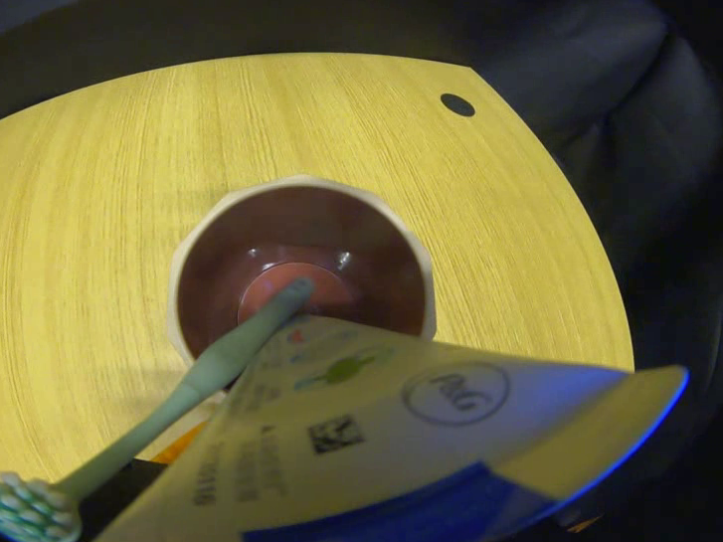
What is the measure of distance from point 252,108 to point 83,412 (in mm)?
494

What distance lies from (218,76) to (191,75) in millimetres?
46

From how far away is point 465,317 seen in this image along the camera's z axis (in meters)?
0.387

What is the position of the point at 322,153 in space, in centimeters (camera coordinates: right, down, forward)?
(-5.0, -18.7, 41.7)

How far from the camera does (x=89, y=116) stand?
0.995 ft

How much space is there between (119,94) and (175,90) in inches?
3.97

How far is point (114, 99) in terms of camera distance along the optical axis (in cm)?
32.0

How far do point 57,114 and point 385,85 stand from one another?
59.8cm

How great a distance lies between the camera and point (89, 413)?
0.212 meters

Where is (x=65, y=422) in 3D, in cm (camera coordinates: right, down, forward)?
(-31.6, 20.3, 19.6)

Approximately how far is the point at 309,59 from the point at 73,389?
2.149ft

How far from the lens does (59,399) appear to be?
0.645 ft

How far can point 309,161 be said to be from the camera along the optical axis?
411 millimetres

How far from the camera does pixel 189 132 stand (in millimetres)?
343

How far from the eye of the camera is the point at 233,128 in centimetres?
36.6

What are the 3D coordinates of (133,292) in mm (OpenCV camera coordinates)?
(-255, 31, 293)

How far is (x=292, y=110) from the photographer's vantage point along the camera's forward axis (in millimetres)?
399
